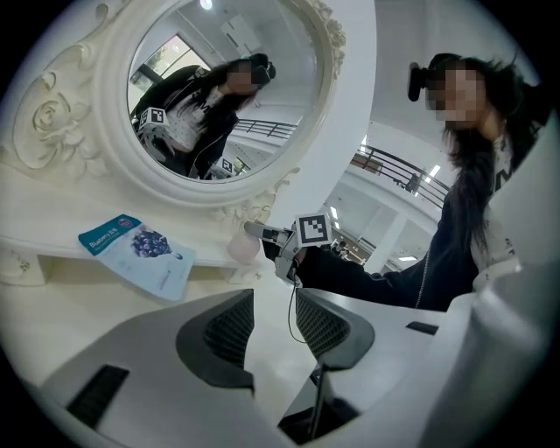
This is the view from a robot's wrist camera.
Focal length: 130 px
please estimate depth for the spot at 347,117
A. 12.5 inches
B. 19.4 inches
B.

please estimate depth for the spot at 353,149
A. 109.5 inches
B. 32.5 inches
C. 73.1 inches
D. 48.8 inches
B.

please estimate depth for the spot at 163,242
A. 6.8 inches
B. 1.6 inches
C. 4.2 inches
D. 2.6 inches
A.

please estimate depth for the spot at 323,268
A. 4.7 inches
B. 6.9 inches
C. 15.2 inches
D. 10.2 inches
D.

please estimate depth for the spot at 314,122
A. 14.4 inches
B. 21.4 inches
A.

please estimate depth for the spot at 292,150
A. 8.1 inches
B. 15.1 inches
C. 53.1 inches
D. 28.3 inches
B.

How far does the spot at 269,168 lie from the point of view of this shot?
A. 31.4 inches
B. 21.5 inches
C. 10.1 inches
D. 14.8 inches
D.

